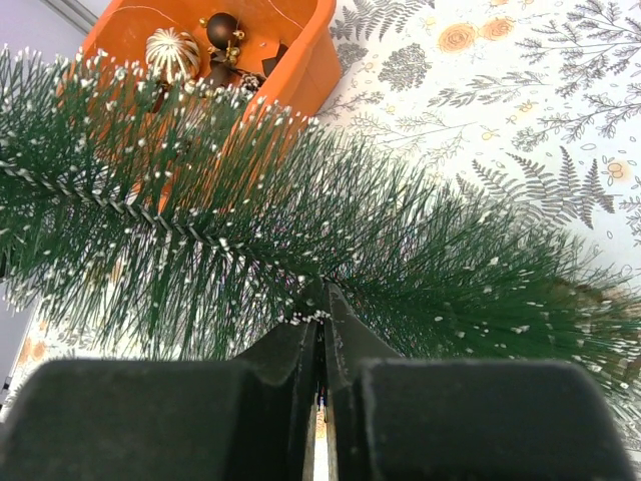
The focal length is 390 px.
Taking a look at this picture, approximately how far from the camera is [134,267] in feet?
0.431

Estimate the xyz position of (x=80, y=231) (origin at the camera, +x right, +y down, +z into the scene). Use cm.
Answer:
(-7.9, -0.4, 12.6)

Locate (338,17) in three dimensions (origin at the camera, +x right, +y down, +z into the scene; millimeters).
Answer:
(18, -295, 505)

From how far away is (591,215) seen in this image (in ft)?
1.021

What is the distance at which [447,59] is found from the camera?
414 mm

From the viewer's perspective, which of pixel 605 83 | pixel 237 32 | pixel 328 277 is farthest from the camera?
pixel 237 32

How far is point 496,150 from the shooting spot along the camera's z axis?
361mm

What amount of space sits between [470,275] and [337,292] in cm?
6.2

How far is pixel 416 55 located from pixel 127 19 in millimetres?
402

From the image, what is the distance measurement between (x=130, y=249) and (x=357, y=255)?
0.261 feet

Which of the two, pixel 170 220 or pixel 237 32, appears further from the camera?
pixel 237 32

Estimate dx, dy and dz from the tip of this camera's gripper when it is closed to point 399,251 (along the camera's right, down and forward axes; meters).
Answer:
(0.031, -0.017, 0.004)

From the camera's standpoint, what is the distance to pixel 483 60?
1.296 ft

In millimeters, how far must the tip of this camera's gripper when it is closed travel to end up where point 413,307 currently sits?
39

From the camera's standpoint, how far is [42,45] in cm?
67.1

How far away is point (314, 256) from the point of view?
0.146 m

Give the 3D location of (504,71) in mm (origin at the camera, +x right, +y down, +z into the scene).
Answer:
(177, -170, 382)

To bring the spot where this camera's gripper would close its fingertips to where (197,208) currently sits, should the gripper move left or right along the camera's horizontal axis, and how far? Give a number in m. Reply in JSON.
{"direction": "left", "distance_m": 0.041}

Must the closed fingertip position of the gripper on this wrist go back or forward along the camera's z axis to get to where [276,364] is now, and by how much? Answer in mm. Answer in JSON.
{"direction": "back", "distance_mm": 73}

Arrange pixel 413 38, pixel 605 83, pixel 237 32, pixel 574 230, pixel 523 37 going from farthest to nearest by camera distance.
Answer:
1. pixel 237 32
2. pixel 413 38
3. pixel 523 37
4. pixel 605 83
5. pixel 574 230

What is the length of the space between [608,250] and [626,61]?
0.560ft

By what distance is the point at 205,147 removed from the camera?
132mm

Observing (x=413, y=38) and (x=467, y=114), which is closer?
(x=467, y=114)

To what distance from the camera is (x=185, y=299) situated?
5.31 inches

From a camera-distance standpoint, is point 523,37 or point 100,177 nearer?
point 100,177

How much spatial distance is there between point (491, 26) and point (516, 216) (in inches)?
8.42
